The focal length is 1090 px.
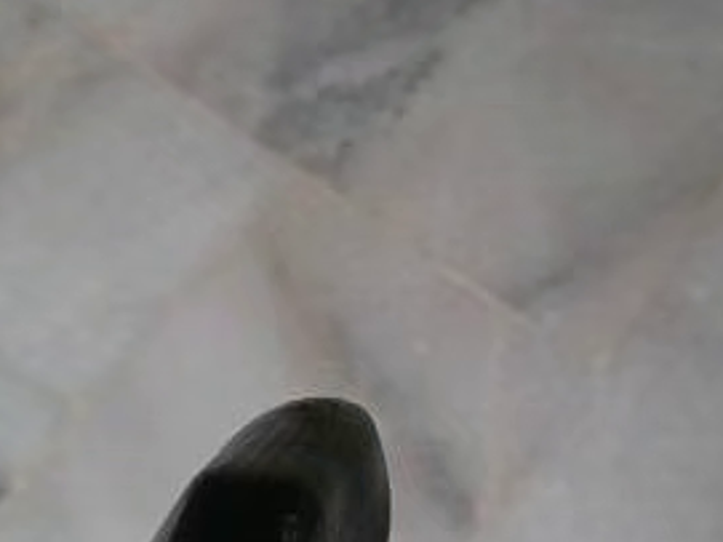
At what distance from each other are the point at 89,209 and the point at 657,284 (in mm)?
423

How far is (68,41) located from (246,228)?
0.722 feet

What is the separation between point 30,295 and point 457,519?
1.213ft

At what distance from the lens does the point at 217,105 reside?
812 millimetres

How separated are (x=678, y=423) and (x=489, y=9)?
306mm

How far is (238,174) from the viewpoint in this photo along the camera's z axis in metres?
0.793

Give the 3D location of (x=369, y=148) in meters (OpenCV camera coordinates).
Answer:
(0.006, -0.082, 0.755)

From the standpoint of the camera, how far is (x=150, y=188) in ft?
2.692

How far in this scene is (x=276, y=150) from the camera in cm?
78.5

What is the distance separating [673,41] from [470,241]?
0.604 feet

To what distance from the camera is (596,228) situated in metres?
0.687

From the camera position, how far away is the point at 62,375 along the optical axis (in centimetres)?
81.8

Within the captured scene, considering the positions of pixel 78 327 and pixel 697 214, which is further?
pixel 78 327

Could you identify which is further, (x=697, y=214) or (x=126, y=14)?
(x=126, y=14)

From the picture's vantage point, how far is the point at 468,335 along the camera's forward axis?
70.4 cm

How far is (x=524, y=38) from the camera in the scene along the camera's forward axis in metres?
0.730

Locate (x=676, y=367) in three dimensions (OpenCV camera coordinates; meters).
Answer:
(0.195, 0.060, 0.655)

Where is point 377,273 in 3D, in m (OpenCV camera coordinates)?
(0.011, 0.003, 0.735)

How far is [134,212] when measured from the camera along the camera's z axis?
821 mm

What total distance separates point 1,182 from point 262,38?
0.232 meters
